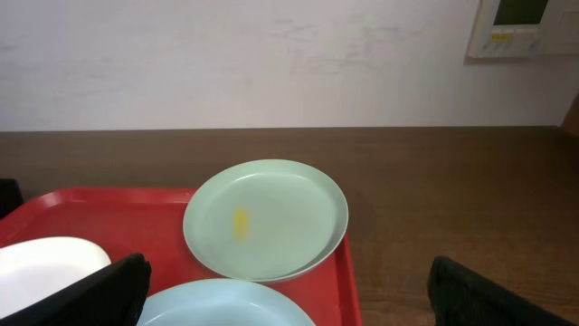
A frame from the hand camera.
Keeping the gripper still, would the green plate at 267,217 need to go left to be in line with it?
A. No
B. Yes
A
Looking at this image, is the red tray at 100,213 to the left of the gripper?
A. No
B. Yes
B
